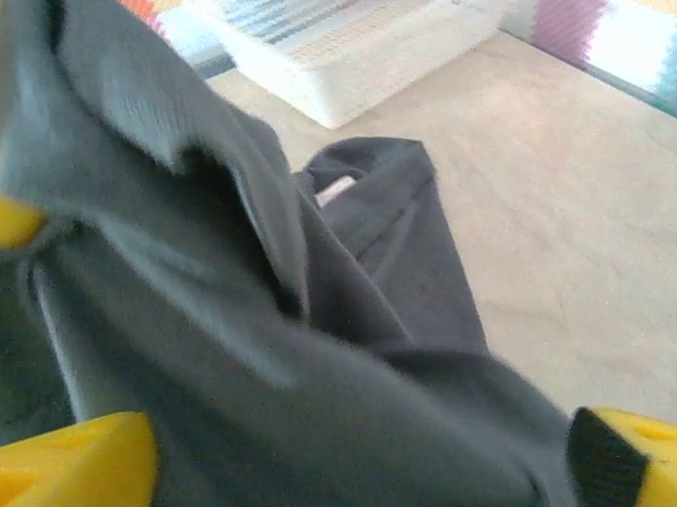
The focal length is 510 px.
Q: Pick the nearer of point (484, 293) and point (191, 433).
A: Point (191, 433).
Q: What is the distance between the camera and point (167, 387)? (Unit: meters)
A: Approx. 0.094 metres.
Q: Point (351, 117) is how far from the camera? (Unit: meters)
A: Approx. 0.552 metres.
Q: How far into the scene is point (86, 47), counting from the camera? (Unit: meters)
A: Approx. 0.075 metres.
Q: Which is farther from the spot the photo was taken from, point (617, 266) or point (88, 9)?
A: Point (617, 266).
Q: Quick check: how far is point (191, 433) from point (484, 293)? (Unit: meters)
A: Approx. 0.329 metres.
